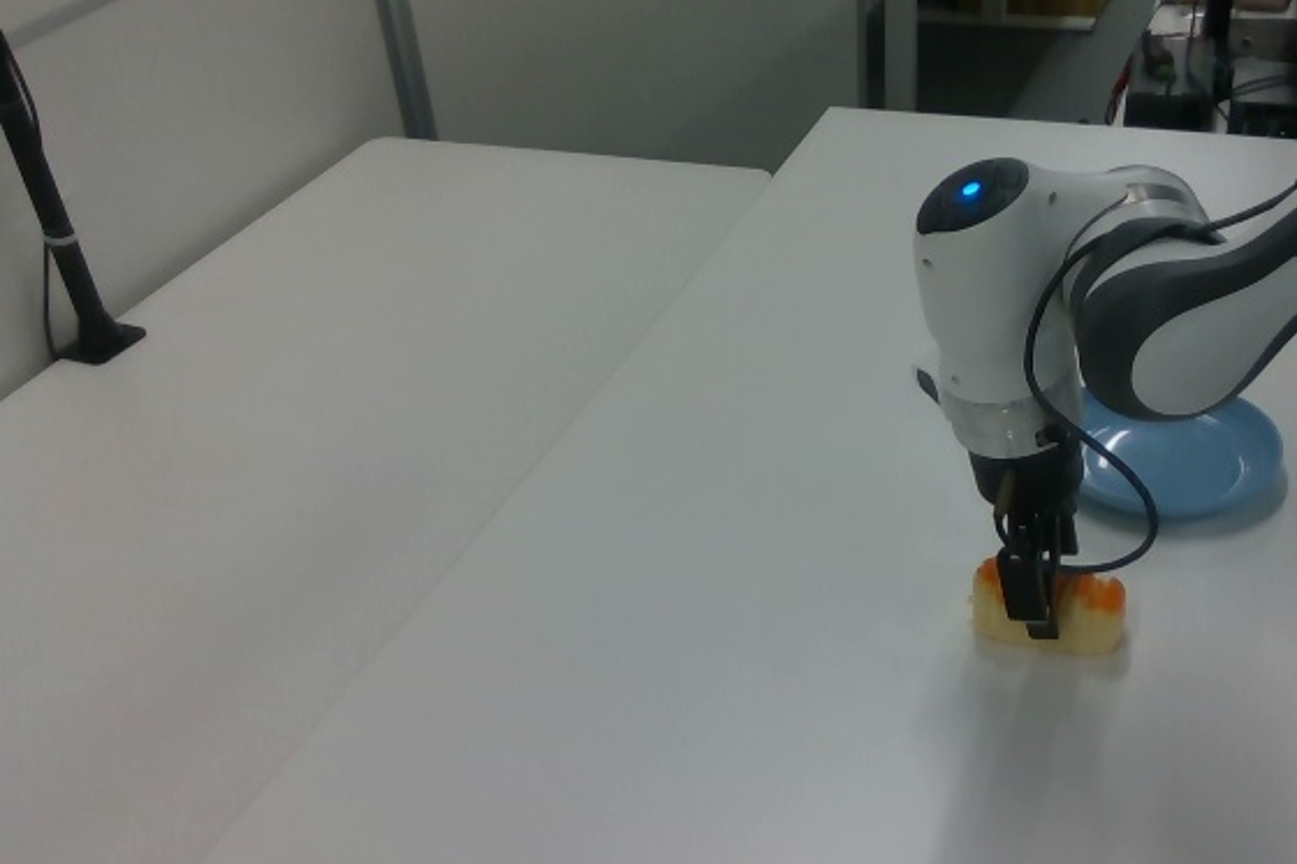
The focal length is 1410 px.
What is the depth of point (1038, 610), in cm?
95.9
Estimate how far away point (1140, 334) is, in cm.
75.8
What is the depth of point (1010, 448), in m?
0.903
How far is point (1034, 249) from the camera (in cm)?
82.1
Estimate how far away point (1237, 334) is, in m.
0.755
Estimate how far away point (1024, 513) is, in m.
0.947
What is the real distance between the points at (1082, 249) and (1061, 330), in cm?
6.3
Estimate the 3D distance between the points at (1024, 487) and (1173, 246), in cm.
20.9
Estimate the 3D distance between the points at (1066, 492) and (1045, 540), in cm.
4.5
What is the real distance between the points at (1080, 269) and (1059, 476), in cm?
16.4
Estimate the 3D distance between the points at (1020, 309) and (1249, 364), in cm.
13.6
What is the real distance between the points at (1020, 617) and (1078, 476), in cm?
10.6
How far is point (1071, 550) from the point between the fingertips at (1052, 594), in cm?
4.2
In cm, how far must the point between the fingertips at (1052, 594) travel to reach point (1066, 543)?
4.3
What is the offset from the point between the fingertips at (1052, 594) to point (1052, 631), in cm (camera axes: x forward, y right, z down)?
-4.0, -0.9, 2.3
